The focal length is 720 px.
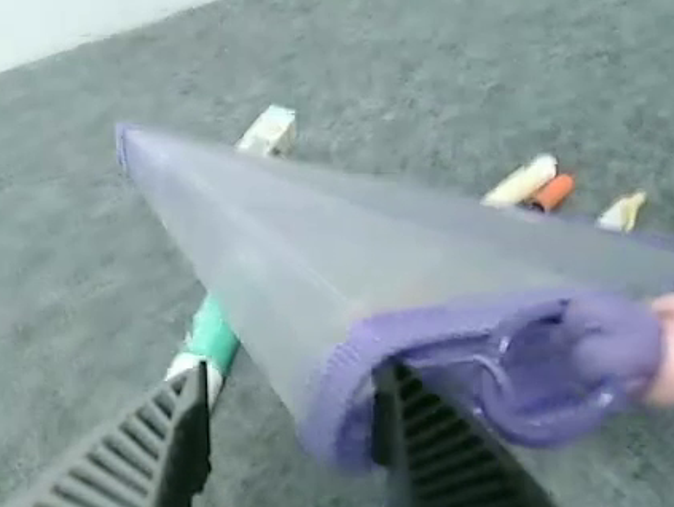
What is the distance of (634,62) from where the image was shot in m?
0.422

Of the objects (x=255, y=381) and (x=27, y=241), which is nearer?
(x=255, y=381)

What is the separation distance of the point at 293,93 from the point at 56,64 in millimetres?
157

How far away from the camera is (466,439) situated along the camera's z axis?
0.108 metres

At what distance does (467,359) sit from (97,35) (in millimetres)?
404

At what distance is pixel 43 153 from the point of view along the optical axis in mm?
379

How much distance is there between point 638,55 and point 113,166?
0.978 feet

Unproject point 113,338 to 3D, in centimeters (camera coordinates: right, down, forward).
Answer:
(-9.2, 3.5, 29.1)

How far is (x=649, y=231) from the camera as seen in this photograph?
13.03 inches

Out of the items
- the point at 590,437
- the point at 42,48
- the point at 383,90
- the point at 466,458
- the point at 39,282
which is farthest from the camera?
the point at 42,48

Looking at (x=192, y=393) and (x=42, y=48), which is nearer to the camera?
(x=192, y=393)

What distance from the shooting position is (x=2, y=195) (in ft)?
1.168

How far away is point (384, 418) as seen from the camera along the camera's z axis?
119 mm

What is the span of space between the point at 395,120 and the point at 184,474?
12.14 inches

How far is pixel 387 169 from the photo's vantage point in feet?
1.189

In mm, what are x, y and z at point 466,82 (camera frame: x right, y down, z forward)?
(71, -96, 414)

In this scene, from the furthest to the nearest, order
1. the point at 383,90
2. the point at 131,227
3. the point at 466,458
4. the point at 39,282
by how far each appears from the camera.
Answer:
the point at 383,90 → the point at 131,227 → the point at 39,282 → the point at 466,458

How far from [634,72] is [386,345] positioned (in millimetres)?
340

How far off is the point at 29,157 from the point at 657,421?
32.0 centimetres

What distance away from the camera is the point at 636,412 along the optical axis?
266mm

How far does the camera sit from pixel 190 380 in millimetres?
122

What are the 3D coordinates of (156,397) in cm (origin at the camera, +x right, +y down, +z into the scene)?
(-2.9, 2.3, 11.4)

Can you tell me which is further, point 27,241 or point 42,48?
point 42,48
